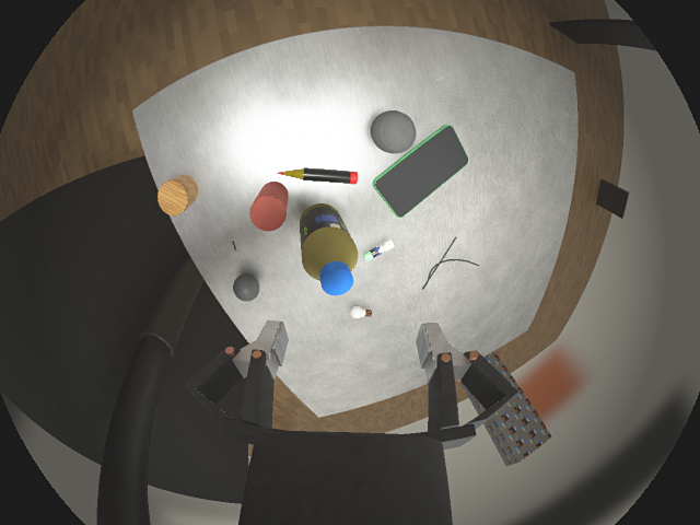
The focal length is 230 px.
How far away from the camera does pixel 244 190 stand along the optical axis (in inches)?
10.96

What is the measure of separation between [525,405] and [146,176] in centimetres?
195.9

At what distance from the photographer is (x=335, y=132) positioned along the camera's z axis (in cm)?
26.6

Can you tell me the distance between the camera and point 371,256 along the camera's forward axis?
360 millimetres

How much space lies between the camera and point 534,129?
0.305m

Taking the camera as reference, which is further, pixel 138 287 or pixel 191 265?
pixel 191 265

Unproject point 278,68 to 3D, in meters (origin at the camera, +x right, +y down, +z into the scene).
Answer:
(-0.088, -0.237, 0.204)

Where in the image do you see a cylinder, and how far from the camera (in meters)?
(270, 207), 0.225 meters

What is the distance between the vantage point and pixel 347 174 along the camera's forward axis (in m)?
0.284

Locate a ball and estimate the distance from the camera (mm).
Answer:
(393,131), 230 mm

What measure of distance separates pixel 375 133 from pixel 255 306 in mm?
331

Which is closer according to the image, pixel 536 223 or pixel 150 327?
pixel 150 327

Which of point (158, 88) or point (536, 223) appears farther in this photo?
point (158, 88)

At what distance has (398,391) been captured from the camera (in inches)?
26.92

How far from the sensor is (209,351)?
66.5cm

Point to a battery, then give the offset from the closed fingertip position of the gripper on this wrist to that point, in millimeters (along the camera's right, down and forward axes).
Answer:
(378, 251), offset (44, -56, 237)

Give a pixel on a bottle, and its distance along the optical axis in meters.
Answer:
(327,248), 0.221 meters

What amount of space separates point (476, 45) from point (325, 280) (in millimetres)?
425

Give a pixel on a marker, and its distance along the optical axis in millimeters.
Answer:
(323,175), 277 millimeters

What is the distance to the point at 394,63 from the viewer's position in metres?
0.226

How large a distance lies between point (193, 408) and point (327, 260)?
64.0cm

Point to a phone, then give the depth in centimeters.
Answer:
[421, 171], 30.9 centimeters

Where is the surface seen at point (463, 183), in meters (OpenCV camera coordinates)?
(0.189, -0.133, 0.341)
